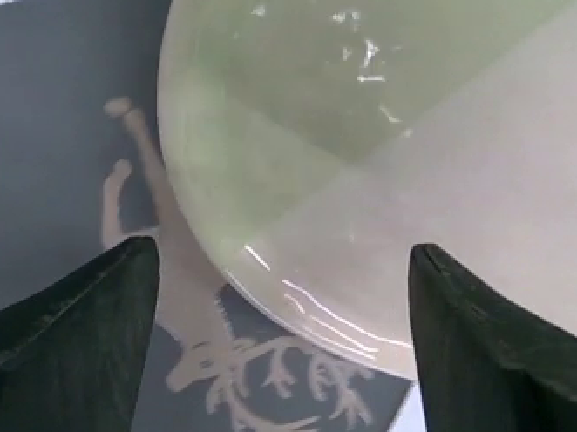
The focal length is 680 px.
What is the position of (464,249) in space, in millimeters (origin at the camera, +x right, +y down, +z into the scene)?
(45, 8, 172)

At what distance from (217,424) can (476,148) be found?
0.13 meters

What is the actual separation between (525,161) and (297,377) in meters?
0.12

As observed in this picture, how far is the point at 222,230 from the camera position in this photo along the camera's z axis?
15.3 cm

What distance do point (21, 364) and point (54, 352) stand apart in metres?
0.01

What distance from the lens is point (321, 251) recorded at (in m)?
0.17

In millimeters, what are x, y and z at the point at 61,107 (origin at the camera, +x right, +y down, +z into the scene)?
(-62, -30, 187)

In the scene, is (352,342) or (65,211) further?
(65,211)

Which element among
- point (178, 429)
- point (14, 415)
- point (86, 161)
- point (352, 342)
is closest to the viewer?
point (14, 415)

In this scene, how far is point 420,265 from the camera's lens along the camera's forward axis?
0.14 metres

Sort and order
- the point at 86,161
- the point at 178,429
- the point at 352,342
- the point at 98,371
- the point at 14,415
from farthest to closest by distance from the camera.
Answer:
the point at 178,429, the point at 86,161, the point at 352,342, the point at 98,371, the point at 14,415

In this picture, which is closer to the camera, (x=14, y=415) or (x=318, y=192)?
(x=14, y=415)

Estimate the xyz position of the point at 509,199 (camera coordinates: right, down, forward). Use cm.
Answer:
(5.4, -0.4, 16.5)

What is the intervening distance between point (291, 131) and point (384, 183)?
2.7 cm

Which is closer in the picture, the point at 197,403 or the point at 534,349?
the point at 534,349

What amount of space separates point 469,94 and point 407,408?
20.1cm

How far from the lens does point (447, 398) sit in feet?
0.37

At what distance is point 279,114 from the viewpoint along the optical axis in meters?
0.14

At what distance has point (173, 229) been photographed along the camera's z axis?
21.3 centimetres

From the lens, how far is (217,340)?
0.23 metres

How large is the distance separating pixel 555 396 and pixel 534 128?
0.10 metres

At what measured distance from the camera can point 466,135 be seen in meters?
0.15

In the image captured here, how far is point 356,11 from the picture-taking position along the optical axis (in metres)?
0.13
